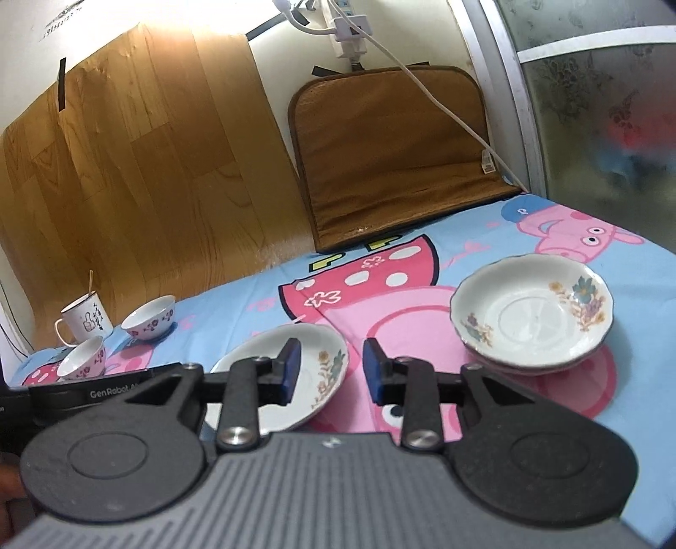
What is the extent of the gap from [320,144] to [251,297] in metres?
0.278

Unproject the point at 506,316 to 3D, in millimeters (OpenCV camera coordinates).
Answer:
(126, 32, 195)

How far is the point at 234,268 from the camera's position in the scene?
22.19 inches

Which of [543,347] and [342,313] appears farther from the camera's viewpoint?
[342,313]

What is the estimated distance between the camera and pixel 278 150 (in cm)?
51.6

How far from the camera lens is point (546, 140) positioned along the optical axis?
1.498 feet

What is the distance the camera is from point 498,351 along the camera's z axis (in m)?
0.166

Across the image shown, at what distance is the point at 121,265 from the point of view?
54.7 cm

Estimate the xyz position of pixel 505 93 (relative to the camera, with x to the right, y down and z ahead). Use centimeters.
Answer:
(34.9, -34.8, 47.3)

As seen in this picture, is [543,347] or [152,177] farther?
[152,177]

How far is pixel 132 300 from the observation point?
0.549m

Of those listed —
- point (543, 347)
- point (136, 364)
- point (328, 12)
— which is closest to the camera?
point (543, 347)

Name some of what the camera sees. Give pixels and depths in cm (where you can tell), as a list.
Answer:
- single floral plate (325, 380)
- white cable (444, 108)
- brown cushion (393, 156): 51.9 cm
- frosted glass door (600, 105)
- blue cartoon-pig cloth (236, 308): 40.1 cm

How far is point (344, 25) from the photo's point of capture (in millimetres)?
387

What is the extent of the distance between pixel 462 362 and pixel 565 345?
0.230 ft

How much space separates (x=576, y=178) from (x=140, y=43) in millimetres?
838

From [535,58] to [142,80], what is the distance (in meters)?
0.707

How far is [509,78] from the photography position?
1.479 feet
